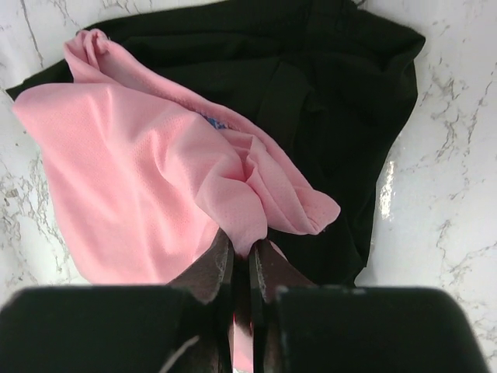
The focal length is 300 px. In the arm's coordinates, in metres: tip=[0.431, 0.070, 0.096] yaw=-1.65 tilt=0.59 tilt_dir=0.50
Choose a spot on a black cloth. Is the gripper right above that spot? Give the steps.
Black cloth: at (318, 71)
Where the gripper would land: (283, 176)
Offset right in the picture ≈ 0.022 m
Offset up in the picture ≈ 0.072 m
Picture right, in the arm's axes = (cos(yaw), sin(yaw)) = (cos(-1.65), sin(-1.65)) = (-0.079, -0.997)
Picture up, in the arm's axes = (-sin(yaw), cos(yaw)) = (0.997, -0.079)
Move = offset right × picture right + offset up × picture up = 0.022 × (-0.079, -0.997) + 0.072 × (0.997, -0.079) = (0.070, -0.028) m
Target = tip + move = (0.431, 0.070) + (0.070, -0.028) = (0.501, 0.042) m
Distance to move = √(0.070² + (-0.028)²) = 0.075 m
Lined up (within 0.02 m)? 0.075 ≥ 0.02, so no
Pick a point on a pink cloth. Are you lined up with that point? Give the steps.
Pink cloth: at (145, 179)
Where the gripper would land: (283, 176)
Offset right in the picture ≈ -0.065 m
Offset up in the picture ≈ 0.015 m
Picture right, in the arm's axes = (cos(yaw), sin(yaw)) = (cos(-1.65), sin(-1.65)) = (-0.079, -0.997)
Picture up, in the arm's axes = (-sin(yaw), cos(yaw)) = (0.997, -0.079)
Move = offset right × picture right + offset up × picture up = -0.065 × (-0.079, -0.997) + 0.015 × (0.997, -0.079) = (0.020, 0.064) m
Target = tip + move = (0.431, 0.070) + (0.020, 0.064) = (0.451, 0.134) m
Distance to move = √(0.020² + 0.064²) = 0.067 m
Lined up (within 0.02 m)? 0.067 ≥ 0.02, so no
